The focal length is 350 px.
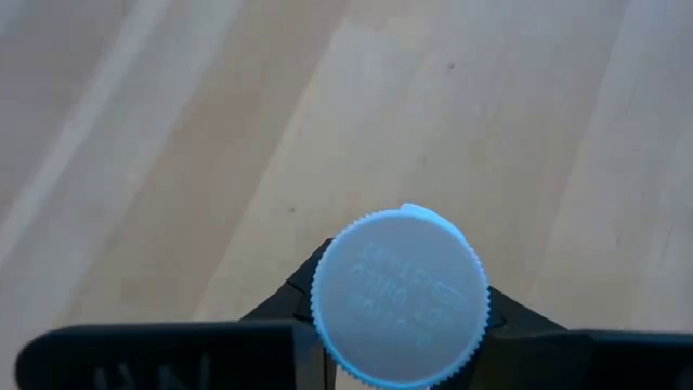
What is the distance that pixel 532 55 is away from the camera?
182mm

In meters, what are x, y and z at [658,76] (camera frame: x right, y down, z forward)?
(0.166, -0.065, 0.185)

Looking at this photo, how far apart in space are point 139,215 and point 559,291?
0.20 meters

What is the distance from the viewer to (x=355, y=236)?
61 mm

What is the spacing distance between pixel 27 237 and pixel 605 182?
27.4 cm

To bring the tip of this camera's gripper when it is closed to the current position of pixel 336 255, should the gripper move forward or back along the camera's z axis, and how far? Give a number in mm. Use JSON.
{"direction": "back", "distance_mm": 49}

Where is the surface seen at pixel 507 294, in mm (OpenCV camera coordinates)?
(75, 46, 166)

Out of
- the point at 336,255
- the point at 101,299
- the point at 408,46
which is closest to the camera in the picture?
the point at 336,255

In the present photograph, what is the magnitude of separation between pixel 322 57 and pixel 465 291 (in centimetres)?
14.7

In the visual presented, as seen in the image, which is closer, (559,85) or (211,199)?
(211,199)

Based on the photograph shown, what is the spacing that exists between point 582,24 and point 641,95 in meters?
0.05

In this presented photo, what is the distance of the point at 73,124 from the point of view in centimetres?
16.0

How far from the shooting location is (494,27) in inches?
7.16

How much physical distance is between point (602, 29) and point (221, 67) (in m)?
0.20

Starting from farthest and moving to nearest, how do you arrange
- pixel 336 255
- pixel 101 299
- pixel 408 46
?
pixel 408 46 > pixel 101 299 > pixel 336 255

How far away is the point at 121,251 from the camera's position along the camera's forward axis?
0.509ft

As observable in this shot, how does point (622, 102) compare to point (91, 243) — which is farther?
point (622, 102)

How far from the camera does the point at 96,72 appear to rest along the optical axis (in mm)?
164

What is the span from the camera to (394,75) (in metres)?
0.17

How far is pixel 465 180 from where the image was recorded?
171 mm

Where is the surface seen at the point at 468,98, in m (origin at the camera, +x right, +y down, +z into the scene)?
(0.060, -0.051, 0.176)

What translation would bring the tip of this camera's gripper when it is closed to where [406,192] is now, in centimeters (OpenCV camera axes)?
(1.7, -2.2, 5.9)

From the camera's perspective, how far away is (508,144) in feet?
0.57

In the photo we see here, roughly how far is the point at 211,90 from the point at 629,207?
21.6 centimetres

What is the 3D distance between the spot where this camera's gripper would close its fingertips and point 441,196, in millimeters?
72

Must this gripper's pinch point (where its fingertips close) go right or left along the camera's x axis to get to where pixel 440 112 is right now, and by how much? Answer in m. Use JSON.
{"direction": "right", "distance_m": 0.035}

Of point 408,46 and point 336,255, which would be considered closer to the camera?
point 336,255
